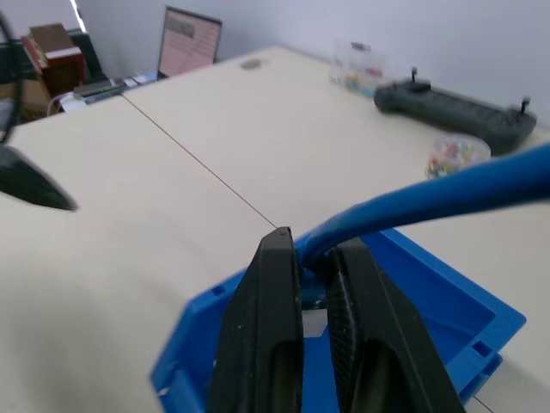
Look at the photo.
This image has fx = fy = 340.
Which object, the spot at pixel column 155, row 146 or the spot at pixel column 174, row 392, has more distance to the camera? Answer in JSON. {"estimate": "spot at pixel column 155, row 146"}
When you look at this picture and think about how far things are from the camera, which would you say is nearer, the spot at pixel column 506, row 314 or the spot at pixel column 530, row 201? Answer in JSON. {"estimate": "spot at pixel column 530, row 201"}
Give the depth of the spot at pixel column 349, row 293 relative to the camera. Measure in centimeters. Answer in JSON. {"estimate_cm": 6.7}
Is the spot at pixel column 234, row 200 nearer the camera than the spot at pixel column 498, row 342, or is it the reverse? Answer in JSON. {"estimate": "spot at pixel column 498, row 342"}
